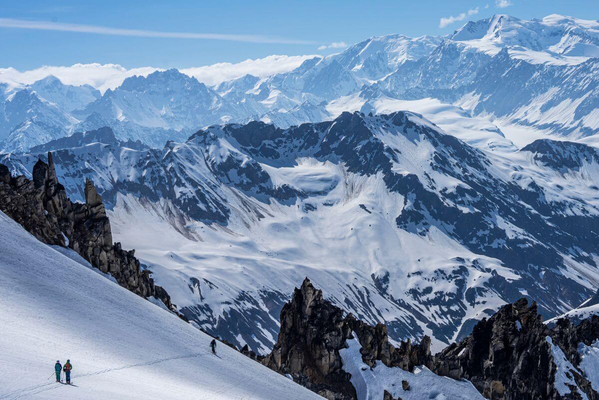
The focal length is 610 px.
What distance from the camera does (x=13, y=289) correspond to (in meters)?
70.1

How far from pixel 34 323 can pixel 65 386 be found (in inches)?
620

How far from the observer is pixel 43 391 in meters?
48.3

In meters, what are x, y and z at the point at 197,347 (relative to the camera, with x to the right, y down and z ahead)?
(-13.04, 18.93, 78.06)

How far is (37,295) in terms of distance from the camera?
7112 cm

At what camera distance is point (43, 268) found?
78.3 metres

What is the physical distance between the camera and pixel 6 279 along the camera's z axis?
7169 centimetres

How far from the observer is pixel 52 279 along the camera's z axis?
7681cm

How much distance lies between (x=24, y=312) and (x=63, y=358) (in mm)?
12072

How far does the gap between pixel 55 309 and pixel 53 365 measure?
17.2m

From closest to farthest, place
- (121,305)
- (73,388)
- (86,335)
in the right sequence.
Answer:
(73,388), (86,335), (121,305)

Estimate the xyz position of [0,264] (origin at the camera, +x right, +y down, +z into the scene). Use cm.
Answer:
(-3656, 791, 7444)

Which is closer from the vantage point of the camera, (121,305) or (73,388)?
(73,388)

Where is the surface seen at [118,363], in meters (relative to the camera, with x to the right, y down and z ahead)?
(-18.36, 16.54, 61.72)

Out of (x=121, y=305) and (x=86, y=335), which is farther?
(x=121, y=305)

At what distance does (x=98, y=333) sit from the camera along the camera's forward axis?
2655 inches

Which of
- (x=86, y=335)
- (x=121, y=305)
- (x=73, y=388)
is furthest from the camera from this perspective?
(x=121, y=305)

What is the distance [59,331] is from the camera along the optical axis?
64188 mm

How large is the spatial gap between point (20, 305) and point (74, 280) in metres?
12.7

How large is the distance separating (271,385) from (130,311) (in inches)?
819

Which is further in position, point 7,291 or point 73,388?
point 7,291

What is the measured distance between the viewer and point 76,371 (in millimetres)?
54562

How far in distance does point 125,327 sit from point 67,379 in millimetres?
22022
